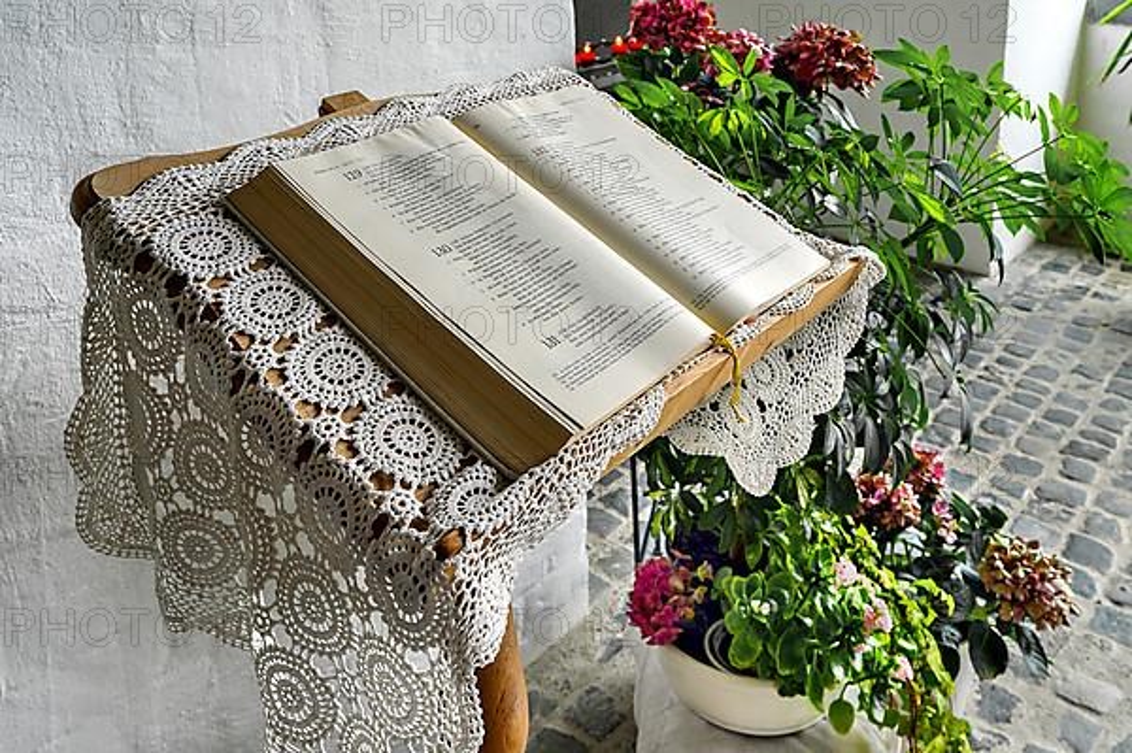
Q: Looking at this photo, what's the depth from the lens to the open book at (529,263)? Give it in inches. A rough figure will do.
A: 53 in.
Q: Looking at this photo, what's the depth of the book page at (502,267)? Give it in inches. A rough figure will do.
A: 52 in.
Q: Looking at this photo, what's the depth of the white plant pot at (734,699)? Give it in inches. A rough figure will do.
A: 72 in.
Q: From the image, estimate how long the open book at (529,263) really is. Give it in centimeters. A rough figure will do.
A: close to 43 cm
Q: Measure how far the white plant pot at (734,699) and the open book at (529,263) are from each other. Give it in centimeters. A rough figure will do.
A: Roughly 66 cm in a straight line.
